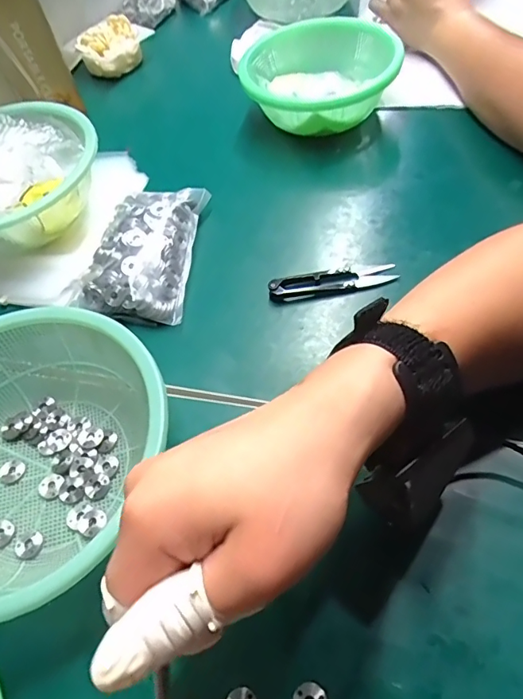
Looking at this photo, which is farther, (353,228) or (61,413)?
(353,228)

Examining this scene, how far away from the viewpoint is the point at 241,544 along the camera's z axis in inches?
6.62

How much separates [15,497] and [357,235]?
34.0 centimetres

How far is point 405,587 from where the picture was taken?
26.7 centimetres

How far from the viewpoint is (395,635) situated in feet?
0.837

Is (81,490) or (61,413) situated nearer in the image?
(81,490)

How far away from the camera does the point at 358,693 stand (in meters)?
0.245

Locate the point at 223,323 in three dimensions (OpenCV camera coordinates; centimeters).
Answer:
(-3.1, -2.1, 39.2)

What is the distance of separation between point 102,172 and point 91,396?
0.826ft

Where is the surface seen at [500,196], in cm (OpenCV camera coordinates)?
(21.9, -14.0, 44.3)

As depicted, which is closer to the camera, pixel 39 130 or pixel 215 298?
pixel 215 298

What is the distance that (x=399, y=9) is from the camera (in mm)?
562

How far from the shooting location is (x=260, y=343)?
0.378m

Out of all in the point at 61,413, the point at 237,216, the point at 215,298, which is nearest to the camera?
the point at 61,413

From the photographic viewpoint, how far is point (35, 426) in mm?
354

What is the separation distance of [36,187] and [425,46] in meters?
0.466

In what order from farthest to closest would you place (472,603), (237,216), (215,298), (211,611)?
1. (237,216)
2. (215,298)
3. (472,603)
4. (211,611)

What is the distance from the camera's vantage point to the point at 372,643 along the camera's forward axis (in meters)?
0.255

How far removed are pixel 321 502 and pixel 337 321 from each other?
0.216 meters

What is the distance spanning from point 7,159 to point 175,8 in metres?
0.467

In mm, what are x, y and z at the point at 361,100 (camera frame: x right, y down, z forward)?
(95, -237, 460)

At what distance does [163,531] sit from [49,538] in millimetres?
179

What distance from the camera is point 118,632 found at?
0.170m
